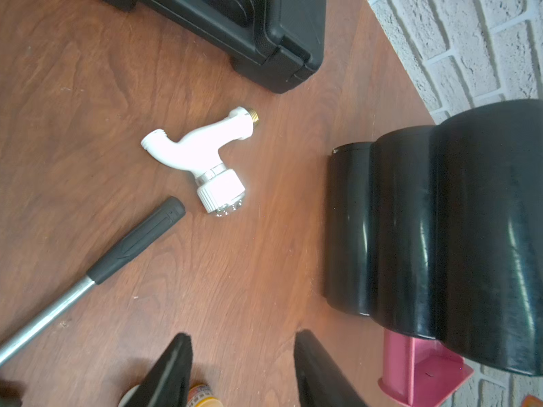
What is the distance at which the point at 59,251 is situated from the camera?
13.6 centimetres

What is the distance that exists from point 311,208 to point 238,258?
123mm

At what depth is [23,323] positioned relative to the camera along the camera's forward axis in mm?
123

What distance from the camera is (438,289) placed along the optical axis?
230mm

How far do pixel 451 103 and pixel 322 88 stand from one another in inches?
17.16

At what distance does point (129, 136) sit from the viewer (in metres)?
0.165

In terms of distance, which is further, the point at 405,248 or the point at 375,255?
the point at 375,255

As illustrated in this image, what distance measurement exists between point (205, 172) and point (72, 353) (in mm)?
151

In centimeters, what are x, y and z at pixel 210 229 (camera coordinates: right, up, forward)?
(-5.8, -2.3, 20.9)

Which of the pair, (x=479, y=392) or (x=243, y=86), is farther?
(x=479, y=392)

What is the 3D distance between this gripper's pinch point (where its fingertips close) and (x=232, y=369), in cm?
16.6

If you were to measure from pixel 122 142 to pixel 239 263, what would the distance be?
146 millimetres

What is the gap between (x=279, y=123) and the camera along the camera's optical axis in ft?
0.892

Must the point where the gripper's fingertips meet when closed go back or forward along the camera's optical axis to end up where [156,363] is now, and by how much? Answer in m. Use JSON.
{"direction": "back", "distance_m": 0.025}

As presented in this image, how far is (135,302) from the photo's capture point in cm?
16.5

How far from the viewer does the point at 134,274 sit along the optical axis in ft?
0.542

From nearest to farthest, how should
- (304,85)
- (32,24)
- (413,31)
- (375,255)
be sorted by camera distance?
(32,24) < (375,255) < (304,85) < (413,31)

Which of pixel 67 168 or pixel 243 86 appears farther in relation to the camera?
pixel 243 86

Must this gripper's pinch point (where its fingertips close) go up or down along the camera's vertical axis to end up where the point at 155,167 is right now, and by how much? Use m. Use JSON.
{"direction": "up", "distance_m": 0.080}

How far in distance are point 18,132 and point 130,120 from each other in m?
0.066

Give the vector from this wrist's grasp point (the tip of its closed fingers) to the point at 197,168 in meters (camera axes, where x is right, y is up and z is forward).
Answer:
(-0.050, 0.079, 0.087)

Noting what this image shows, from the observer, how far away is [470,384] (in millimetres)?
612

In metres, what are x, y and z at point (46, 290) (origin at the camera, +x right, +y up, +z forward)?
(-0.146, -0.053, 0.130)

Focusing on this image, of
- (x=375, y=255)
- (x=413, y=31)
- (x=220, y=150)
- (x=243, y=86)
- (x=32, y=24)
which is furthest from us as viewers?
(x=413, y=31)

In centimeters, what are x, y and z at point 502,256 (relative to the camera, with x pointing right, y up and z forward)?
(17.6, -3.8, 19.6)

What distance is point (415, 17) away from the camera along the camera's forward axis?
44.9cm

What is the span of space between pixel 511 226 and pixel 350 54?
30.4cm
